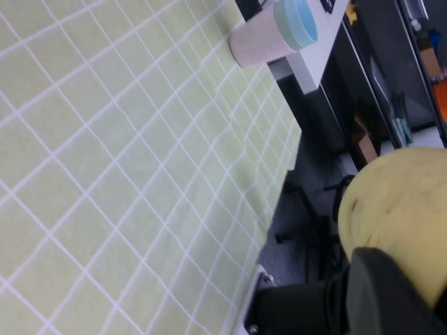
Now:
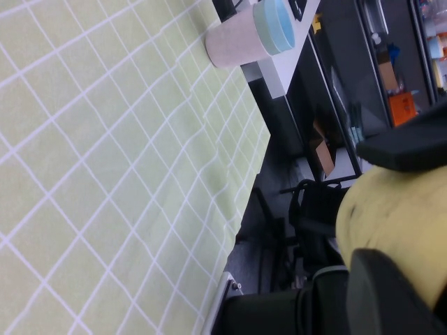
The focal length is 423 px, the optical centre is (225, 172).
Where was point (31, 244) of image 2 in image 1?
[71, 238]
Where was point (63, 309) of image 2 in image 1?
[102, 296]
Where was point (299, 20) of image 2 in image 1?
[330, 13]
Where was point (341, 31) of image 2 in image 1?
[378, 20]
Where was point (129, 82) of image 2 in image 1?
[156, 87]
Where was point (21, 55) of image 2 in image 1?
[55, 69]
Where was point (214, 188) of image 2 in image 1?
[243, 184]
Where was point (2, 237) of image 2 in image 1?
[46, 231]
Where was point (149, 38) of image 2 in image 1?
[174, 44]
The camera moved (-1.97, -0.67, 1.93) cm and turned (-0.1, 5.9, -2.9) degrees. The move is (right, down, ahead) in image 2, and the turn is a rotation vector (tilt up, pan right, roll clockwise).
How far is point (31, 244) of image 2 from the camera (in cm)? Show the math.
Match in image 1: (71, 238)
Lens distortion: small
Without the rotation = (71, 238) rotated by (0.1, -5.9, 2.9) degrees = (16, 231)
Disparity in x = 16 - 31 = -15 px
Pixels from centre = 16 - 225 = -209 px
Depth = (focal length * move right - pixels from centre * move ahead) / disparity = (423 * (-1.97) - (-209) * 1.93) / (-15) = (-833.31 - (-403.37)) / (-15) = -429.94 / (-15) = 28.7 cm
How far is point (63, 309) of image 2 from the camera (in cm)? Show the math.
Match in image 1: (102, 296)
Lens distortion: small
Without the rotation = (102, 296) rotated by (0.1, -5.9, 2.9) degrees = (47, 292)
Disparity in y = 292 - 309 = -17 px
Pixels from centre = 292 - 172 = 120 px
Depth = (focal length * move down - pixels from centre * move ahead) / disparity = (423 * (-0.67) - 120 * 1.93) / (-17) = (-283.41 - 231.6) / (-17) = -515.01 / (-17) = 30.3 cm
